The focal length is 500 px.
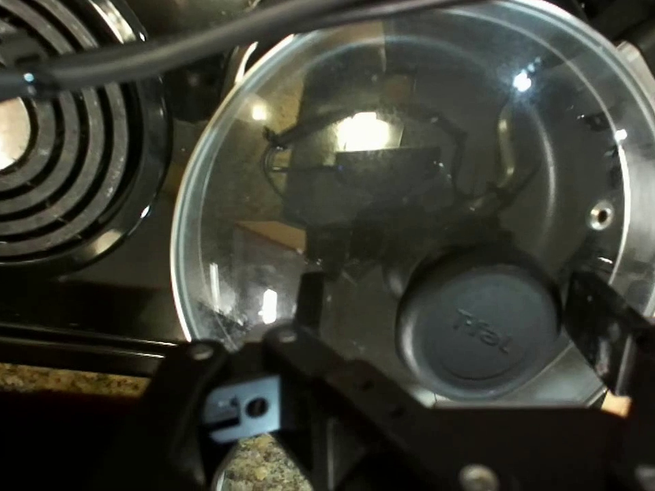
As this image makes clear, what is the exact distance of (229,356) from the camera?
0.384 ft

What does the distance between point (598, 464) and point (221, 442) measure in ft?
0.250

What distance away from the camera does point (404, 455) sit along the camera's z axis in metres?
0.073

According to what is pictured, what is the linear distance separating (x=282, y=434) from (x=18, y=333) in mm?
270

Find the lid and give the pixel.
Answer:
[389,184]

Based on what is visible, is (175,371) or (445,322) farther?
(445,322)

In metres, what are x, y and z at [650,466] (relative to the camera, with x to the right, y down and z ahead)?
(0.046, 0.031, 0.068)

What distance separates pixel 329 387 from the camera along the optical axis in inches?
3.62

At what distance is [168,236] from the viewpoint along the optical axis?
30.8 cm

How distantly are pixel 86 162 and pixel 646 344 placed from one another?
10.65 inches

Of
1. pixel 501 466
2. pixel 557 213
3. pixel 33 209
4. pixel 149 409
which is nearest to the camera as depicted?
pixel 501 466

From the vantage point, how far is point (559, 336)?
6.88 inches

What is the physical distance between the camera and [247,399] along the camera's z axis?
0.371 ft

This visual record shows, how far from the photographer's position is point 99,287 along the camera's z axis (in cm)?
31.5

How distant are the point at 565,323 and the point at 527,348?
0.016 metres

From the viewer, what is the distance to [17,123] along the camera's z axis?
269mm

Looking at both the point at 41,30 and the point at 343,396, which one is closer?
the point at 343,396

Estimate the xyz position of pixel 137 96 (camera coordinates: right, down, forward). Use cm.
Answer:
(-10.1, -8.0, 27.5)
